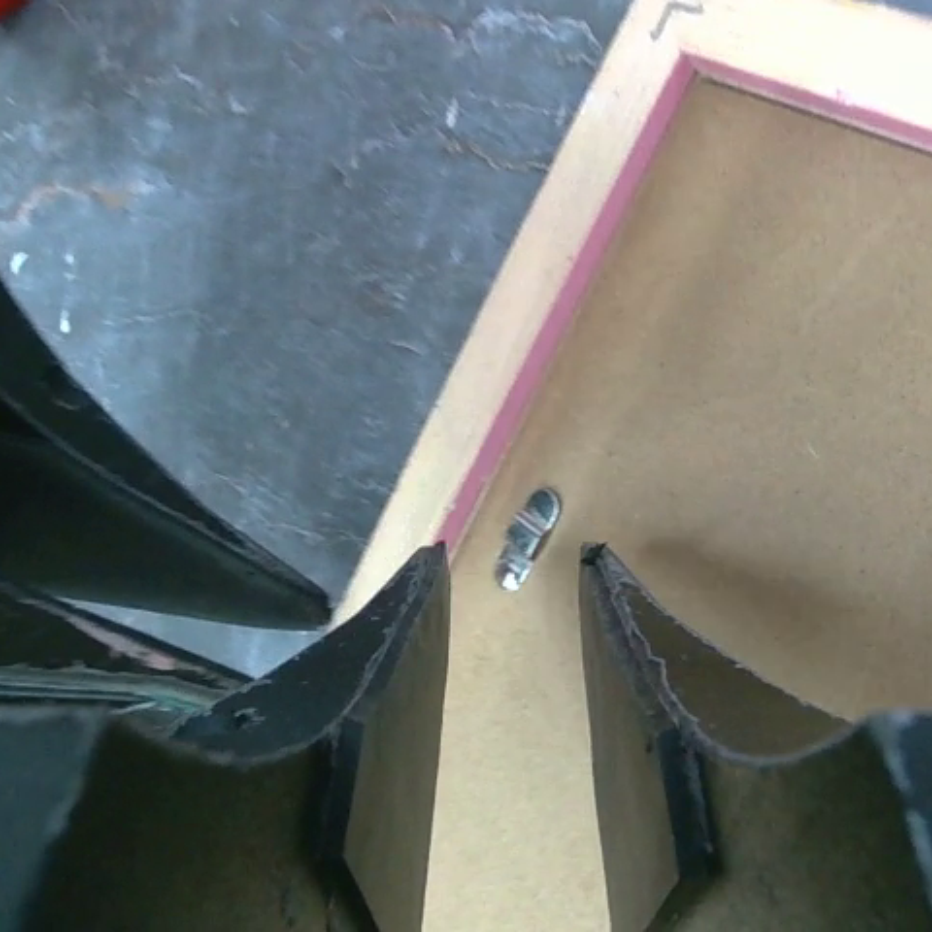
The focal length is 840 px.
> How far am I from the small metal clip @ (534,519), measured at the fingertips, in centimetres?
roughly 2.3cm
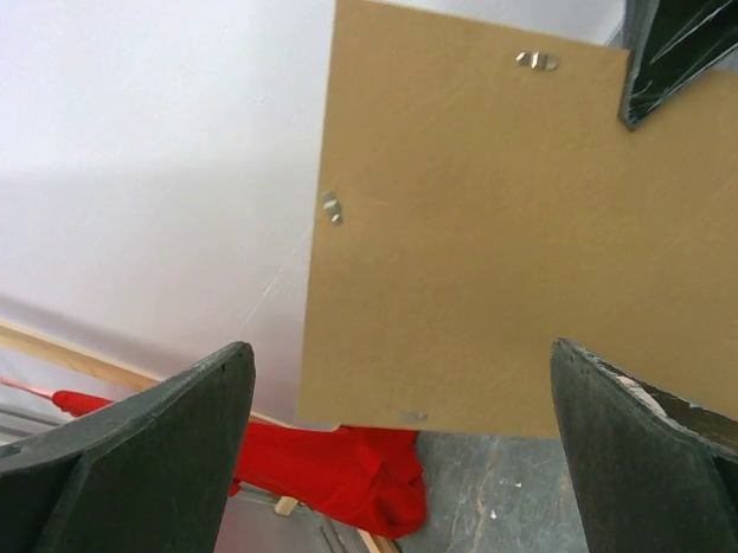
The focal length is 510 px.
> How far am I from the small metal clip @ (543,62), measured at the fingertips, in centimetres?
roughly 21.5cm
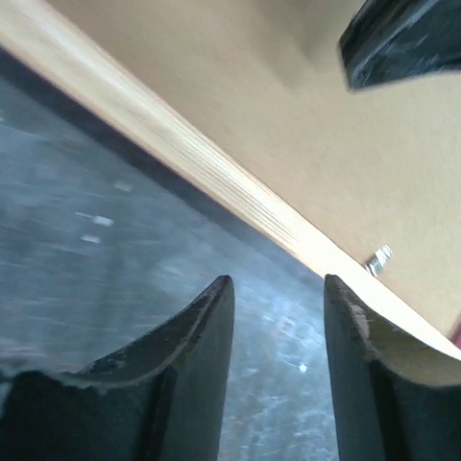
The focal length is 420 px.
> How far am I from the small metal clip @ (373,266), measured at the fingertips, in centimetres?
roughly 8.0cm
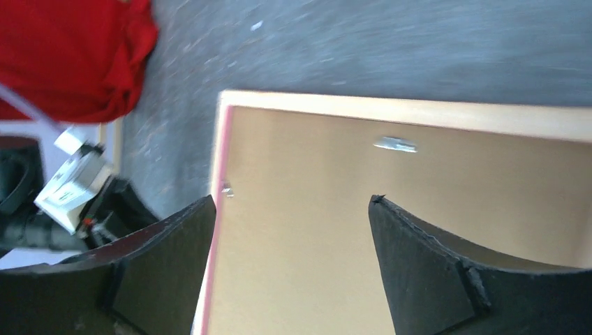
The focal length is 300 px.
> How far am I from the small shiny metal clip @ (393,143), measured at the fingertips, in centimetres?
roughly 10.9cm
